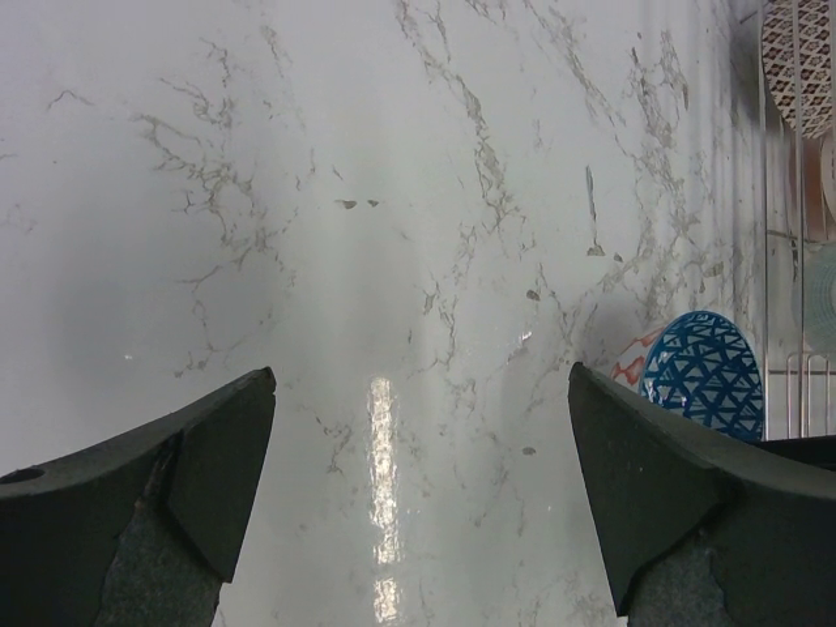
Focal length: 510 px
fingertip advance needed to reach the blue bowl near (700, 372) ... 4.2 in
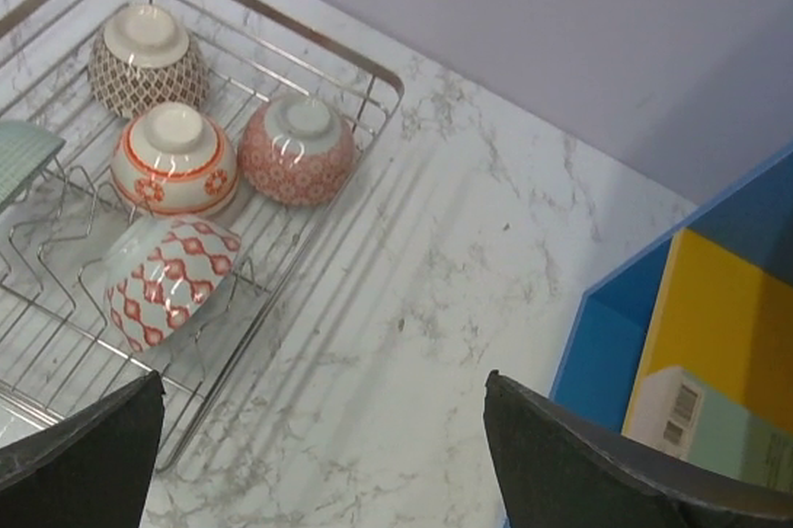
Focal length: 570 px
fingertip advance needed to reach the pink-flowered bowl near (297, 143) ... 14.0 in
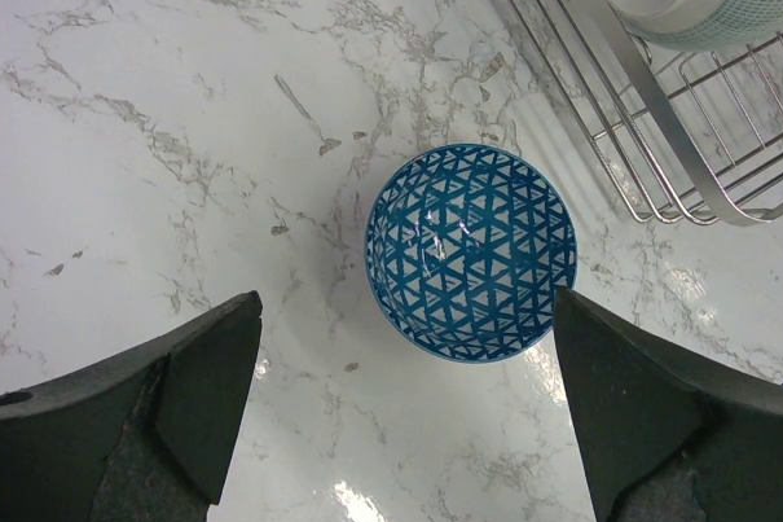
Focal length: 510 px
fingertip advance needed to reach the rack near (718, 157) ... 8.0 in
